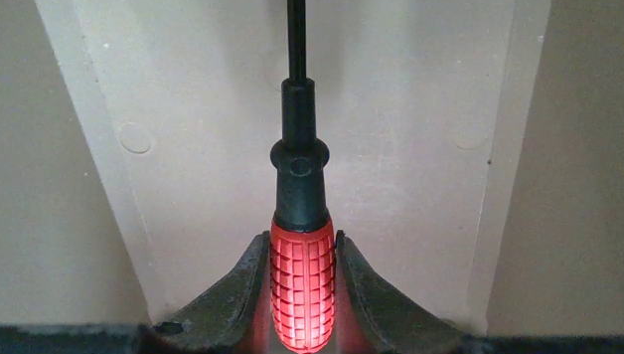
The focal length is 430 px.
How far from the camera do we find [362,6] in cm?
16.1

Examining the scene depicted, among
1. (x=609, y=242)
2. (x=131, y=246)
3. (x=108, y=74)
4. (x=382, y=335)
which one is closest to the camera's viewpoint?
(x=382, y=335)

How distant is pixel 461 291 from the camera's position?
226 mm

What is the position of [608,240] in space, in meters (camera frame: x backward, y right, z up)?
(-0.117, 0.082, -0.017)

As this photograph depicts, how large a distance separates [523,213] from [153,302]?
20.1cm

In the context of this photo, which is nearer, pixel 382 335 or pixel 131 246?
pixel 382 335

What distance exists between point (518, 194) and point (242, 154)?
122mm

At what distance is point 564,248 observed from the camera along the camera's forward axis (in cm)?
14.3

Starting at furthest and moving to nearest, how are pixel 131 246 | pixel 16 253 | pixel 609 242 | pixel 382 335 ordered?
pixel 131 246, pixel 16 253, pixel 609 242, pixel 382 335

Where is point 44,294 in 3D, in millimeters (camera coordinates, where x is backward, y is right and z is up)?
(-167, -107, -47)

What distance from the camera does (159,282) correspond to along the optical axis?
0.796ft

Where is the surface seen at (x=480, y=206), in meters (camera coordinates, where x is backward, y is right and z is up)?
(-0.199, 0.078, -0.014)

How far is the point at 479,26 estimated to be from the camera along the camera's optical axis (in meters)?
0.16

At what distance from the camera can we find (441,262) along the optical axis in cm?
21.8

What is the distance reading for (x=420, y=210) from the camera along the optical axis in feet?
0.67

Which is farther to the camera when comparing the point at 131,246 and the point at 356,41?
the point at 131,246

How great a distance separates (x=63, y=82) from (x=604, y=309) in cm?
21.0

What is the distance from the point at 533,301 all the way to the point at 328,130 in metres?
0.11

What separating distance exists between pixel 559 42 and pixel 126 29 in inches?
6.33

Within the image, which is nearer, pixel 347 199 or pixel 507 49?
pixel 507 49

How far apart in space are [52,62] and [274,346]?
196mm

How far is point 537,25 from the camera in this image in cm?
15.7

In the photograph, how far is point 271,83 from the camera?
17.9cm
